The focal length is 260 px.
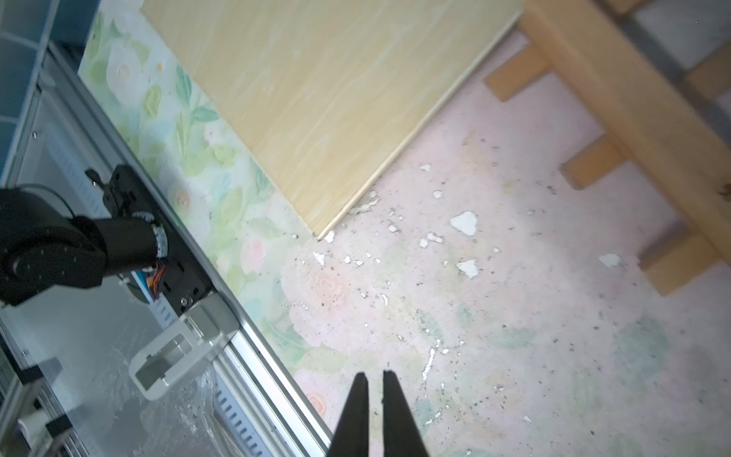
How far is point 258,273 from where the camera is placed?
0.293m

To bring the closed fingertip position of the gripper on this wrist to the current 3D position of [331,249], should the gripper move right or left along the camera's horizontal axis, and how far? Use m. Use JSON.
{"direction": "left", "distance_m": 0.038}

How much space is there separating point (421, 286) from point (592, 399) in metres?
0.150

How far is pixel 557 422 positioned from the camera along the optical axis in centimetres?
20.8

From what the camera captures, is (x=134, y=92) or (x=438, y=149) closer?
(x=438, y=149)

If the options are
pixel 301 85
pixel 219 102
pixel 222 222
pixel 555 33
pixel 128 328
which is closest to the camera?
pixel 555 33

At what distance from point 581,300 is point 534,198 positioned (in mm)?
79

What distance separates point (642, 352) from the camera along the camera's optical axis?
0.602 feet

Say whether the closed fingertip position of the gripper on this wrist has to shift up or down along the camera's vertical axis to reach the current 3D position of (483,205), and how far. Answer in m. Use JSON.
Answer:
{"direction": "up", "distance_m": 0.074}

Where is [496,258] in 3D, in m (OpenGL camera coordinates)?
(0.103, -0.016, -0.208)

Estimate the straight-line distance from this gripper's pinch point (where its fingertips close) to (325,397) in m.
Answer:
0.225

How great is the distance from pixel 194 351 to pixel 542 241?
0.359m

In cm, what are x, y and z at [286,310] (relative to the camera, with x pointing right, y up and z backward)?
(-9.2, -7.7, -28.6)

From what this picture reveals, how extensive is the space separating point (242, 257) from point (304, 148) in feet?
0.482

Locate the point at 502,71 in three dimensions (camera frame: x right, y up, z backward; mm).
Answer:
(94, 109, -180)

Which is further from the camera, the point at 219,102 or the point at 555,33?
the point at 219,102

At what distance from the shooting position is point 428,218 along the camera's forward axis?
222 mm

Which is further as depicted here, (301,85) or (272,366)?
(272,366)

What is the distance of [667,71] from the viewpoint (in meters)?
0.163

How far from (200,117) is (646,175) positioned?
0.399 metres

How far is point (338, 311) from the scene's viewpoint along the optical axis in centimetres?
26.4

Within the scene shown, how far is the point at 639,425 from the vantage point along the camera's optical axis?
7.46 inches

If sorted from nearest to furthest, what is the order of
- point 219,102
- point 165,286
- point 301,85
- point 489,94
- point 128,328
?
point 489,94, point 301,85, point 219,102, point 165,286, point 128,328

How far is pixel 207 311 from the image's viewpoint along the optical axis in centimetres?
29.2

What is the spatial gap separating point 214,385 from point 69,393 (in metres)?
0.388

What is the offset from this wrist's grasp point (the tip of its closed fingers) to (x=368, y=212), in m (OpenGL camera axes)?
(-0.001, 0.072, -0.146)

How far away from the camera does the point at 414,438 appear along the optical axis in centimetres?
6.5
